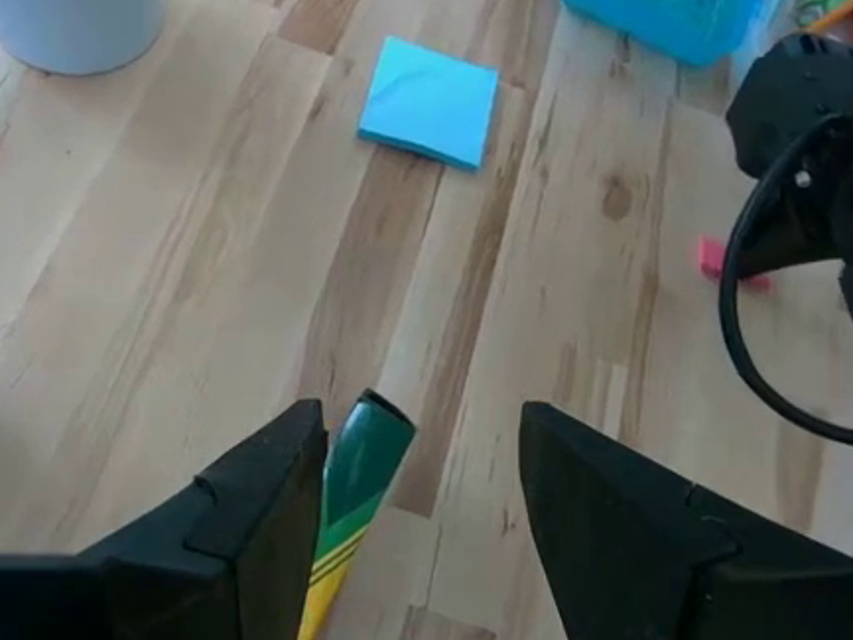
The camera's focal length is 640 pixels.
(1) the light blue notepad, width
No need to be exact. Spell it out.
Solution: Seventy-nine millimetres
(2) between the box and the light blue notepad which is further from camera
Solution: The light blue notepad
